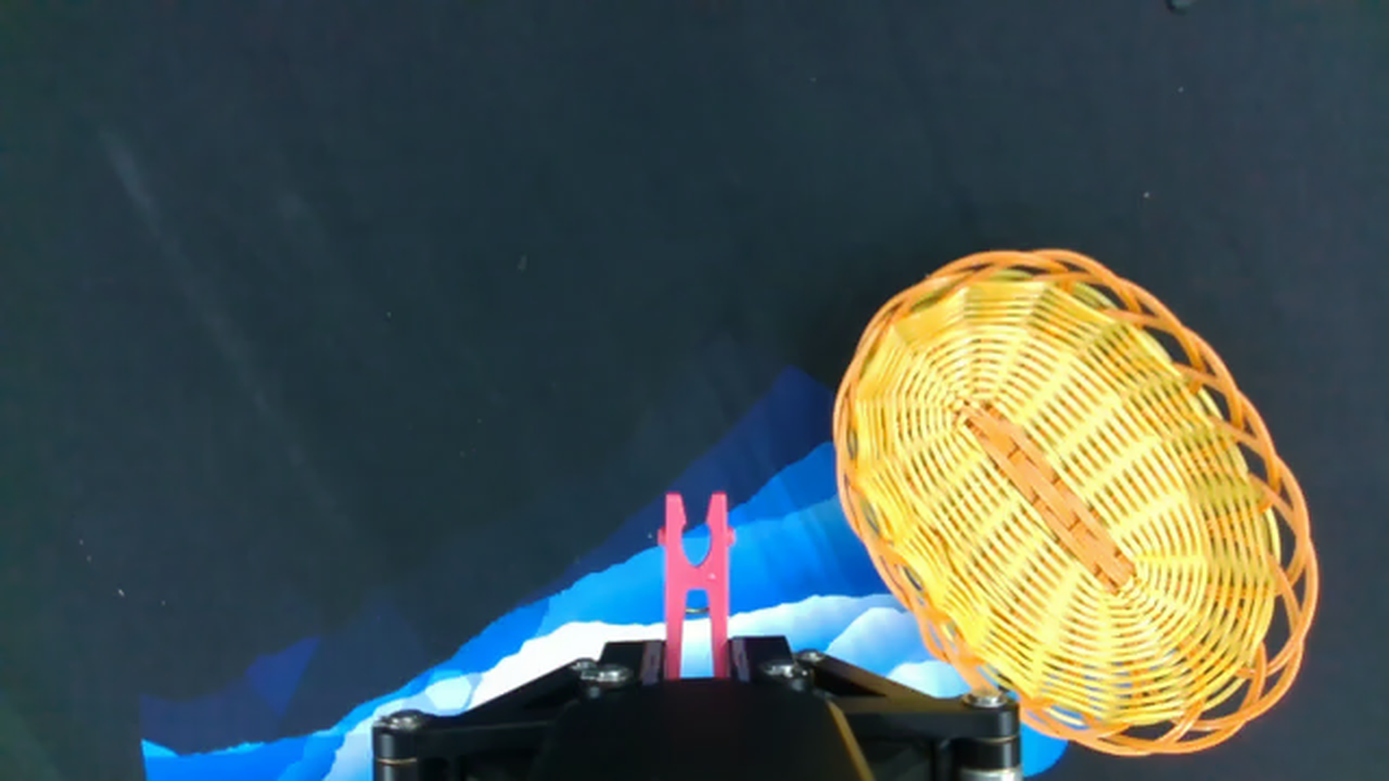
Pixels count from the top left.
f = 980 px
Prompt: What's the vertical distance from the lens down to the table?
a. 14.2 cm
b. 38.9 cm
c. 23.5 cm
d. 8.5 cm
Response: b

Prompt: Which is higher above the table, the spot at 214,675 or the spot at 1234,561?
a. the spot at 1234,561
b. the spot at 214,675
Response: a

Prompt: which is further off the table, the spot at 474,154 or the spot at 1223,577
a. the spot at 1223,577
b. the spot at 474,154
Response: a

